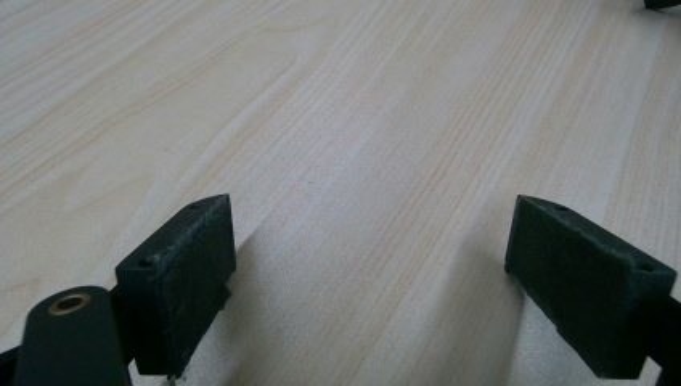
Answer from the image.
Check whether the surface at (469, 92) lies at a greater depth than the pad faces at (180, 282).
Yes.

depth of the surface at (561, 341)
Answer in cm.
9.5 cm from the camera.

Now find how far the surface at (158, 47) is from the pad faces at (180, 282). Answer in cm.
About 12.4 cm apart.

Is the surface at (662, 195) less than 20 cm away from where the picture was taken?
Yes.

